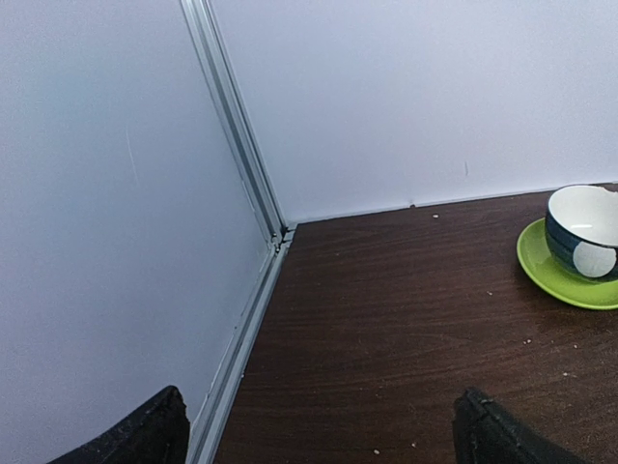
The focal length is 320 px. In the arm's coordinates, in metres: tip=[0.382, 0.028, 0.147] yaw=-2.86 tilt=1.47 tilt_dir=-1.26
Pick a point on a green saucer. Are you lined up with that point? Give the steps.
Green saucer: at (553, 279)
Where the gripper would land, going straight down: below the picture
Error right in the picture: about 0.199 m
Error up in the picture: about 0.149 m
Picture right, in the arm's axes = (cos(yaw), sin(yaw)) = (cos(-2.86), sin(-2.86)) = (-0.961, -0.278)
Picture up, in the arm's axes = (-sin(yaw), cos(yaw)) = (0.278, -0.961)
Move = error right * picture right + error up * picture up = 0.199 * (-0.961, -0.278) + 0.149 * (0.278, -0.961) = (-0.150, -0.199) m
Target = tip + move = (0.382, 0.028) + (-0.150, -0.199) = (0.232, -0.171) m
Length of the move = sqrt((-0.150)^2 + (-0.199)^2) = 0.249 m
Lined up (within 0.02 m)? 0.249 >= 0.02, so no
